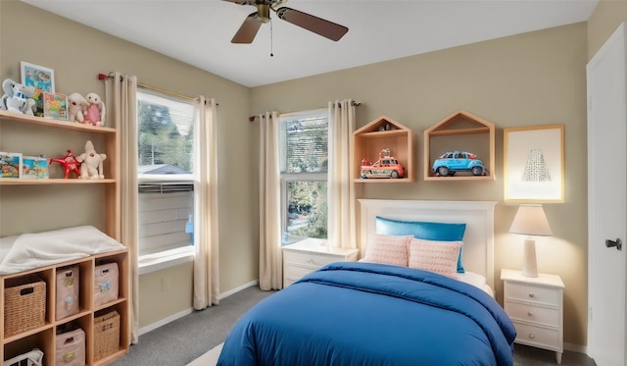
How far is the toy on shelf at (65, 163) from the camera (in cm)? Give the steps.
Opposite edges: (49, 159), (79, 176)
Real span ≈ 26.0 cm
Apparent span = √((79 − 49)² + (176 − 159)²) = 34 px
Focal length ≈ 310 px
Depth = focal length × real span ÷ apparent span = 310 × 26.0 ÷ 34 = 237.1 cm
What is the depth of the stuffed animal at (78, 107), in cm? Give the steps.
Opposite edges: (78, 93), (78, 122)
Real span ≈ 22.2 cm
Apparent span = 122 − 93 = 29 px
Depth = focal length × real span ÷ apparent span = 310 × 22.2 ÷ 29 = 237.3 cm
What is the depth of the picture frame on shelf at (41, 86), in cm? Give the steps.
Opposite edges: (37, 64), (39, 116)
Real span ≈ 36.9 cm
Apparent span = √((39 − 37)² + (116 − 64)²) = 52 px
Depth = focal length × real span ÷ apparent span = 310 × 36.9 ÷ 52 = 220.0 cm
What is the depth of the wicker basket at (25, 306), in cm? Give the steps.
Opposite edges: (25, 276), (25, 331)
Real span ≈ 35.4 cm
Apparent span = 331 − 276 = 55 px
Depth = focal length × real span ÷ apparent span = 310 × 35.4 ÷ 55 = 199.5 cm
